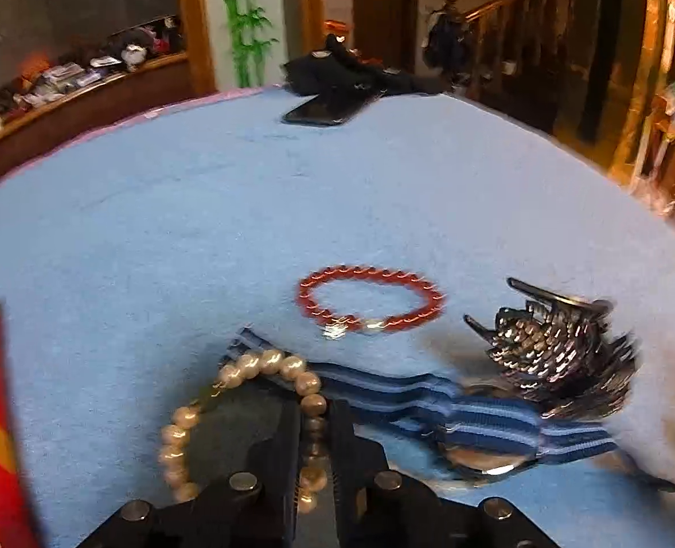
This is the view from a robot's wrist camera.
The distance between the lens and the spot at column 170, row 42 is 55.5 cm.
For the spot at column 367, row 74 versus the spot at column 401, row 366, the deeper object is the spot at column 367, row 74.
Of the spot at column 582, row 526 and the spot at column 129, row 131, the camera is closer to the spot at column 582, row 526.
Of the spot at column 383, row 51 and the spot at column 182, row 487, the camera is farther from the spot at column 383, row 51.
The actual distance between the spot at column 401, row 366 and the spot at column 582, row 526 is close to 10.9 cm.
